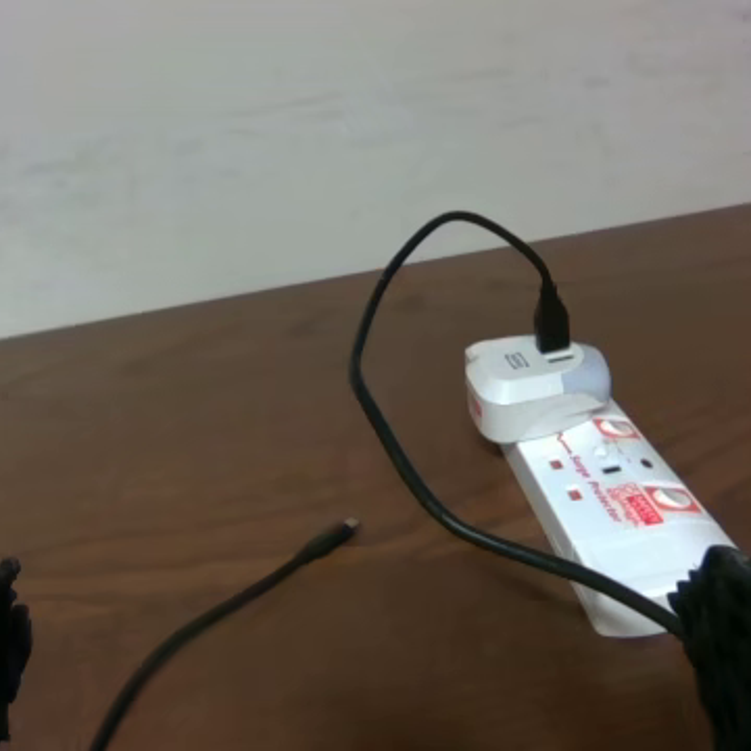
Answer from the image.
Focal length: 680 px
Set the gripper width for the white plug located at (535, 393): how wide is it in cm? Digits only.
6.9
